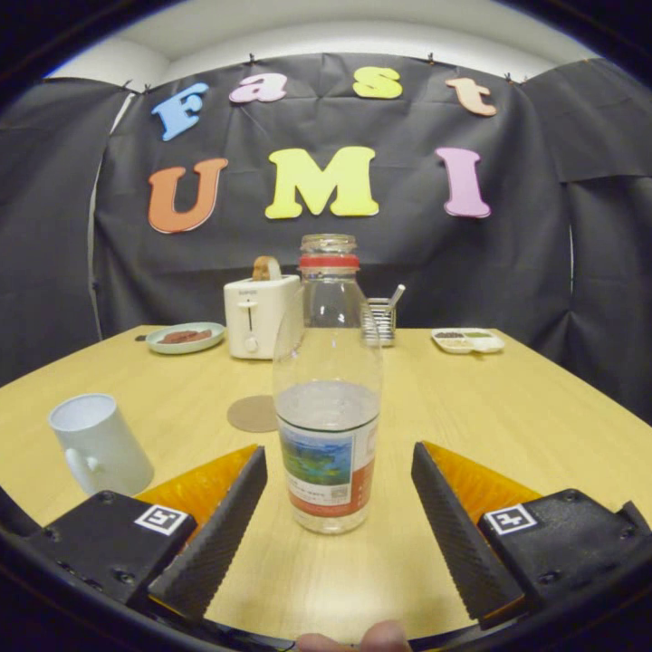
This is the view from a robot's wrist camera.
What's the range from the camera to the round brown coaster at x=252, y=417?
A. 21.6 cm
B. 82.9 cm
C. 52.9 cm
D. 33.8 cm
D.
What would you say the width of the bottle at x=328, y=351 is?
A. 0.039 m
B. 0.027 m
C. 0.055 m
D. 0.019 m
C.
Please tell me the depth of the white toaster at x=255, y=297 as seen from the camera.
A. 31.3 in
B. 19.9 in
B.
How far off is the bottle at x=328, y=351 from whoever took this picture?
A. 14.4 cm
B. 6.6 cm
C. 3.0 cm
A.
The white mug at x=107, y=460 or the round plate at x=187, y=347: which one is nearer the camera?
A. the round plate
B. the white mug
B.
